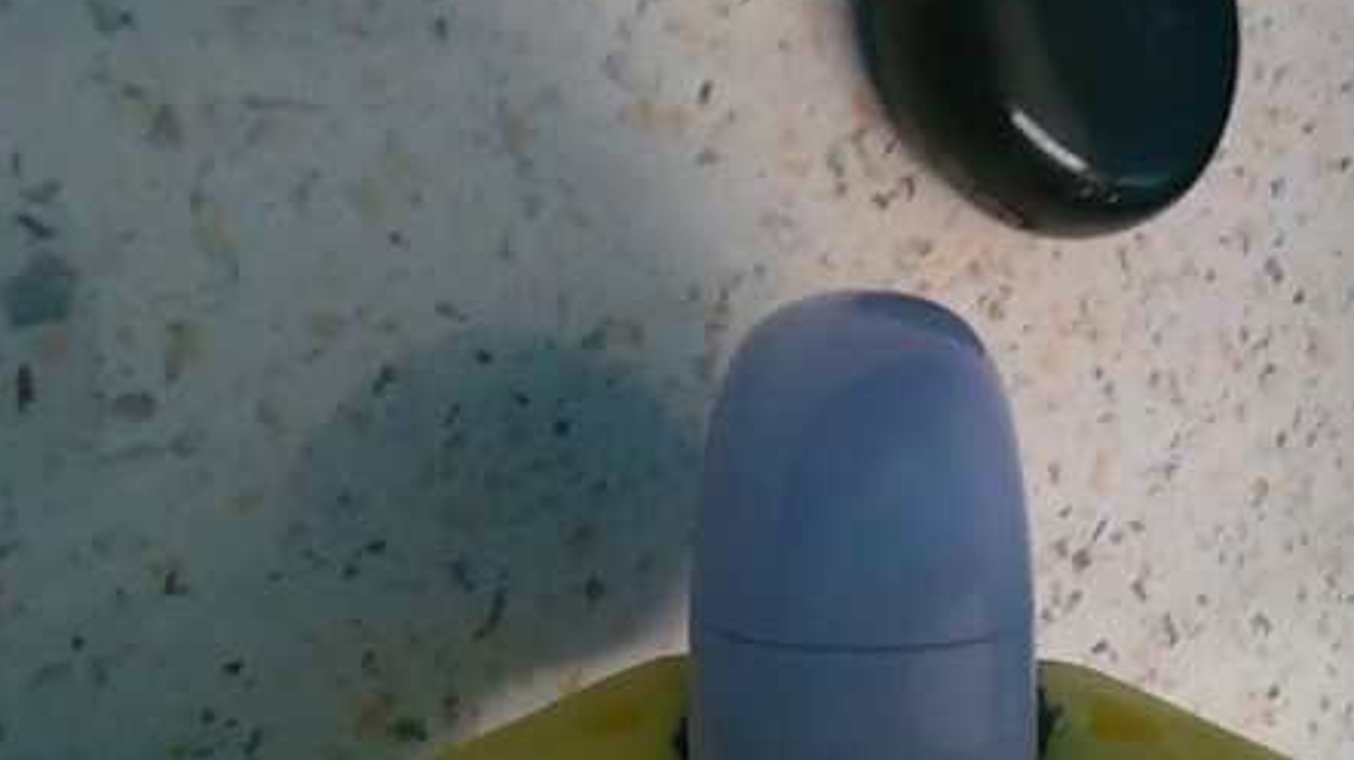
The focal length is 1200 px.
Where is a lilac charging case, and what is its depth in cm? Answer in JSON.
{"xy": [862, 608], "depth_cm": 6.8}
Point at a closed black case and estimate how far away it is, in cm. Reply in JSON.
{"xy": [1052, 10], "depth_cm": 12.2}
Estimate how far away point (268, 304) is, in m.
0.091
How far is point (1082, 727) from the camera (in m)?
0.079
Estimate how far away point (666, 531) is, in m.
0.112
